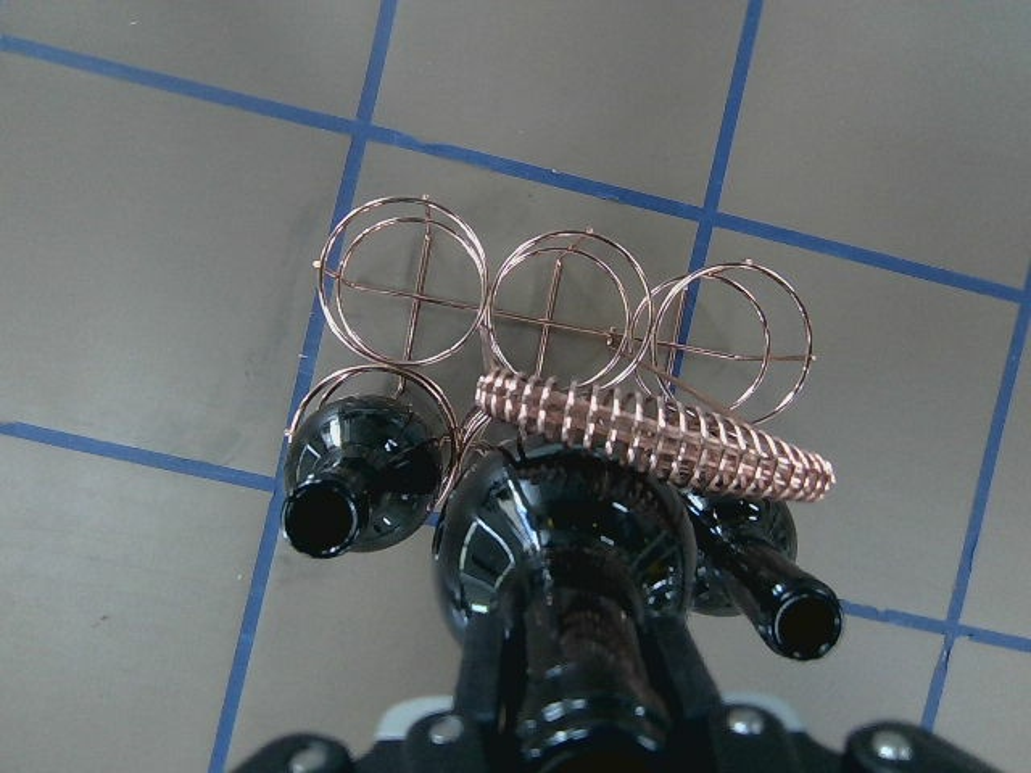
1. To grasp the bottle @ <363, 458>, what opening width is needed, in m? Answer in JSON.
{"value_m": 0.069}
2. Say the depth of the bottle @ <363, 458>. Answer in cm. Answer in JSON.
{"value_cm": 29.1}
